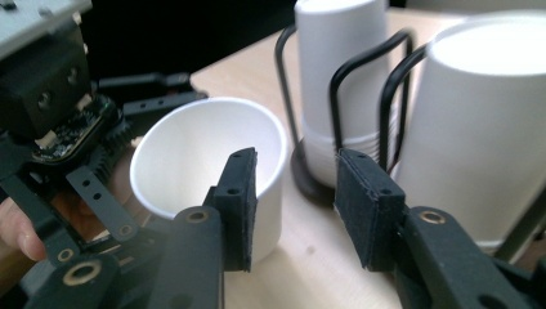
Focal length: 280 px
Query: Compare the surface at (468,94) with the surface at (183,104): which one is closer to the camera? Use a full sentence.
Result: In the depth comparison of the surface at (468,94) and the surface at (183,104), the closer one is the surface at (468,94).
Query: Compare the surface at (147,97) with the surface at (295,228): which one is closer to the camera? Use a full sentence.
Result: In the depth comparison of the surface at (147,97) and the surface at (295,228), the closer one is the surface at (147,97).
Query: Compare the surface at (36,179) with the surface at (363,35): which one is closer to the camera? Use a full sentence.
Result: In the depth comparison of the surface at (36,179) and the surface at (363,35), the closer one is the surface at (36,179).
